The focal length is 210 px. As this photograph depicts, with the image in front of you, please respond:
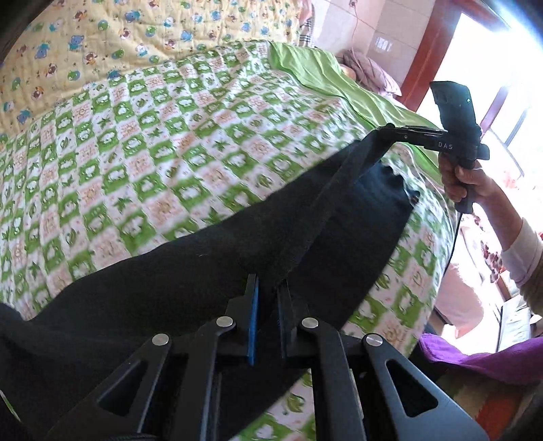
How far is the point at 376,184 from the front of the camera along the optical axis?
0.875 feet

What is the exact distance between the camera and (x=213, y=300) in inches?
5.46

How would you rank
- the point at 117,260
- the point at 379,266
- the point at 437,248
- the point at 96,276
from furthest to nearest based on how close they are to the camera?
the point at 437,248, the point at 379,266, the point at 117,260, the point at 96,276

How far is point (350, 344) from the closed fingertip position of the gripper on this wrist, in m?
0.07

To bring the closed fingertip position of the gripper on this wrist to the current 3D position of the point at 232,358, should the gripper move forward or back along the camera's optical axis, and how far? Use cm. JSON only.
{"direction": "back", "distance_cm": 7.2}

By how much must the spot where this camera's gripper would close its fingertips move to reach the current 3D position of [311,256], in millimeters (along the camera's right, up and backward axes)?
(46, 5, -79)

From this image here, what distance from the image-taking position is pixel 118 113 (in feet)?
0.84

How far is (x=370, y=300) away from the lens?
0.651 feet

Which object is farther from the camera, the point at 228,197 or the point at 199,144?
the point at 199,144

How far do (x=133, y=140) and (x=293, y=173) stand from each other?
255mm

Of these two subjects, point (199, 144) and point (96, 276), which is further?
point (199, 144)

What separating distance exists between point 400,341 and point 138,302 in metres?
0.26

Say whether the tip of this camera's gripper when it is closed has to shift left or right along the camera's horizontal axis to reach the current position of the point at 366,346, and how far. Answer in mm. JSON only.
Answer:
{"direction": "right", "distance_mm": 36}

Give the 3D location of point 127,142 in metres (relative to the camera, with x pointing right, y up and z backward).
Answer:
(-0.219, 0.134, -0.255)

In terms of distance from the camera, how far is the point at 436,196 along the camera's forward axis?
1.000ft

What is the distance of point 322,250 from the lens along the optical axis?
0.21 metres

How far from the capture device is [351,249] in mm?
216

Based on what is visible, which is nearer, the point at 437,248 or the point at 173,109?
the point at 437,248

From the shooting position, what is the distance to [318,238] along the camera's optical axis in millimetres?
218

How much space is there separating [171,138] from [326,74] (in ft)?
1.78

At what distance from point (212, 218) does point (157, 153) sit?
0.14 meters

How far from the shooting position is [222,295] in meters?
0.14

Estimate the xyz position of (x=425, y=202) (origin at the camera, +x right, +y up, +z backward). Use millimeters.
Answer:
(275, 43, -283)

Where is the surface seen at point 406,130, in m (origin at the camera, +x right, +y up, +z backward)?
(0.188, 0.131, -0.212)

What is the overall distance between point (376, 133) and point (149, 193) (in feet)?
1.00

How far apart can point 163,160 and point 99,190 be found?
0.10 metres

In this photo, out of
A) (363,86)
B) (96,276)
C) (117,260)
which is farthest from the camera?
(363,86)
